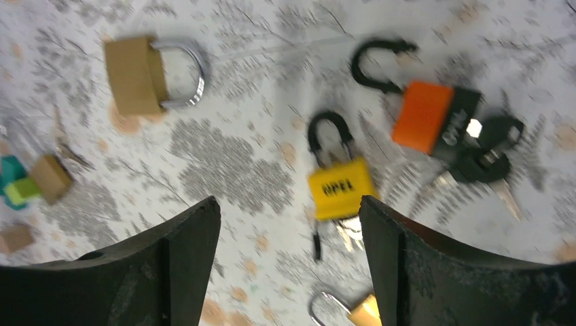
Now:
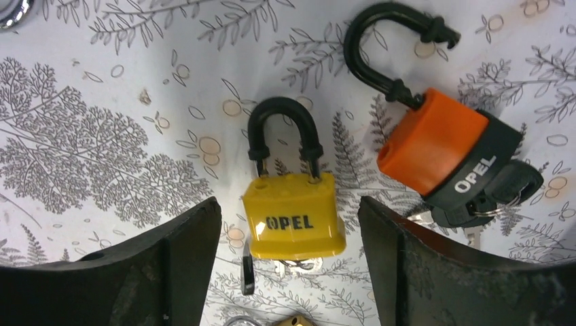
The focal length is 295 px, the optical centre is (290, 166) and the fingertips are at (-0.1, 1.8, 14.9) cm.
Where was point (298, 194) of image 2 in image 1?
[341, 168]
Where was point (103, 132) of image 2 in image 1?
[231, 151]
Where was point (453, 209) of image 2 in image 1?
[463, 165]
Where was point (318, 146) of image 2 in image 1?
[348, 133]
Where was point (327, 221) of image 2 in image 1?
[364, 184]
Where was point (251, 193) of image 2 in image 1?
[312, 176]
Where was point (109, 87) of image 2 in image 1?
[233, 124]
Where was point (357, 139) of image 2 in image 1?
[377, 125]
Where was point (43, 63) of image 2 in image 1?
[204, 117]
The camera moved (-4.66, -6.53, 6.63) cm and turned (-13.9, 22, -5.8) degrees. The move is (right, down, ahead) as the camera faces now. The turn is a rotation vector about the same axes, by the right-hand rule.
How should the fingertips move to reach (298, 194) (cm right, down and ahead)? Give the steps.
In image 1: (341, 168)
Lens distortion: small
Without the rotation = (341, 168) rotated by (13.9, -22, 5.8) degrees = (229, 93)
Parallax in y = 93 - 194 = -101 px
Pixels from centre = 93 - 166 = -73 px
Depth = (focal length * move down - pixels from centre * move ahead) / parallax = (295 * (-6.53) - (-73) * 6.63) / (-101) = (-1926.35 - (-483.99)) / (-101) = -1442.36 / (-101) = 14.3 cm
Right of the camera = (x - centre x) * depth / focal length = (298 - 290) * 14.3 / 295 = 0.4 cm
Down from the camera = (y - centre y) * depth / focal length = (194 - 166) * 14.3 / 295 = 1.4 cm
Offset = (right, down, depth) - fingertips = (0.4, 1.4, 14.3) - (-0.1, 1.8, 14.9) = (0.5, -0.4, -0.6) cm
Would closing now pinch that exact spot? yes
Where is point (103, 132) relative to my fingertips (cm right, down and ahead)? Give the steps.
In image 1: (231, 151)
Lens distortion: small
Without the rotation = (231, 151) rotated by (13.9, -22, 5.8) degrees = (95, 52)
Parallax in y = 52 - 132 = -80 px
Pixels from centre = 52 - 166 = -114 px
Depth = (focal length * move down - pixels from centre * move ahead) / parallax = (295 * (-6.53) - (-114) * 6.63) / (-80) = (-1926.35 - (-755.82)) / (-80) = -1170.53 / (-80) = 14.6 cm
Right of the camera = (x - centre x) * depth / focal length = (103 - 290) * 14.6 / 295 = -9.3 cm
Down from the camera = (y - centre y) * depth / focal length = (132 - 166) * 14.6 / 295 = -1.7 cm
Offset = (right, down, depth) - fingertips = (-9.3, -1.7, 14.6) - (-0.1, 1.8, 14.9) = (-9.2, -3.5, -0.3) cm
Would closing now pinch that exact spot? no
